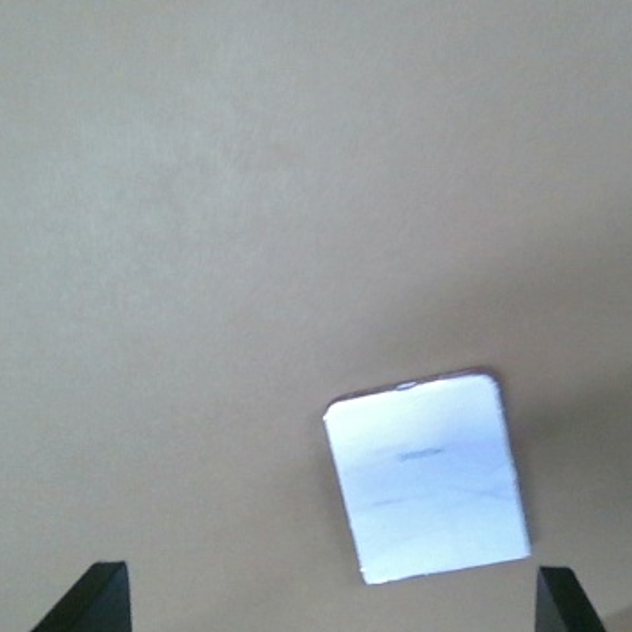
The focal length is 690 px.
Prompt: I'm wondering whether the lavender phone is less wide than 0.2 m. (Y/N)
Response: Y

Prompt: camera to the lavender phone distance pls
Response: 0.302 m

